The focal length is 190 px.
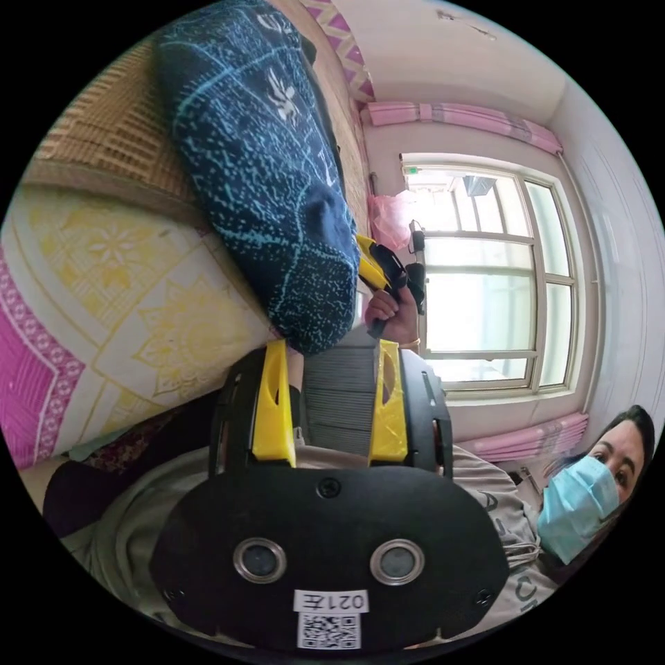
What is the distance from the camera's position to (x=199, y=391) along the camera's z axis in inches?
5.57

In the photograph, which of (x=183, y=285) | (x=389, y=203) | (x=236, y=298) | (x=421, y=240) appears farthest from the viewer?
(x=421, y=240)

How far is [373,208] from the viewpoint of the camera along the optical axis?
3.995 ft

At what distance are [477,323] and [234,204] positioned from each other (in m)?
2.387

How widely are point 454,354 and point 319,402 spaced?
1.665 meters

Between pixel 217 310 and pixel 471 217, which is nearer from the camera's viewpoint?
pixel 217 310

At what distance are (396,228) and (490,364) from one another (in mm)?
1850

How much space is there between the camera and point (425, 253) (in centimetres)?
186.2

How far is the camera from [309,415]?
2.384m

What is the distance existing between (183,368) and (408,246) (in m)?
1.992

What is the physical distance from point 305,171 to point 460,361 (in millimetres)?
2369

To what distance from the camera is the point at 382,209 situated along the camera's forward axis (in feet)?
4.022

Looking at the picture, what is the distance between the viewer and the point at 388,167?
155.8 centimetres

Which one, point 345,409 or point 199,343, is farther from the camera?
point 345,409

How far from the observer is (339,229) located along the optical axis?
26.5 centimetres

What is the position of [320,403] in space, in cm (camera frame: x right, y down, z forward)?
(-17.4, 77.9, 229.1)

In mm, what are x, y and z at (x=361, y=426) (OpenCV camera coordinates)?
(324, 1059, 2224)

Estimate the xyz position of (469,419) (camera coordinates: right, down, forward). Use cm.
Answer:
(158.8, 94.5, 185.7)

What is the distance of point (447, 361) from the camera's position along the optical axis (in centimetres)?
201.4

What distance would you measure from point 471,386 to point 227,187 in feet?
8.524

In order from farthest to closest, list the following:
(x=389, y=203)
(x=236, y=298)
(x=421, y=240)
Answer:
(x=421, y=240)
(x=389, y=203)
(x=236, y=298)

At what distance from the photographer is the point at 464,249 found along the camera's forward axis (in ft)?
5.587

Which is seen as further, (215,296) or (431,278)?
(431,278)
